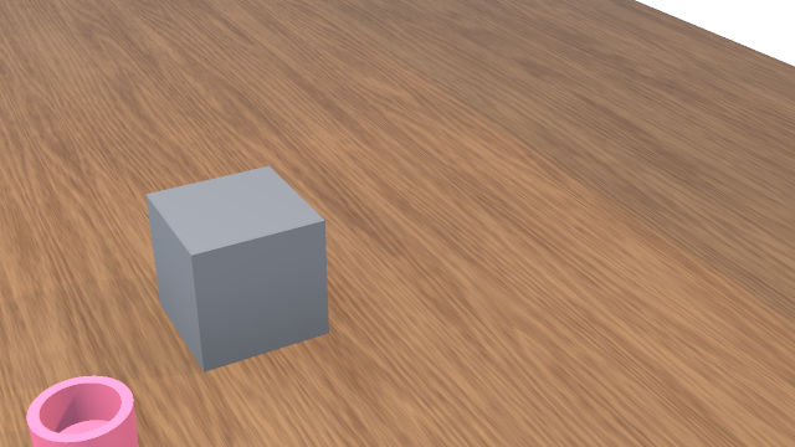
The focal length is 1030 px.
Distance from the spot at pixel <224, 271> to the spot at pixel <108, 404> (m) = 0.061
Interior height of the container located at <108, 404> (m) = 0.016
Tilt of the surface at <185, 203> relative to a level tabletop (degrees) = 0
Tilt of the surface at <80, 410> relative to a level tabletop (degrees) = 88
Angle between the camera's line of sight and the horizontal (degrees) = 29
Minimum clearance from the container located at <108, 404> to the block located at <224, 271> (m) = 0.038
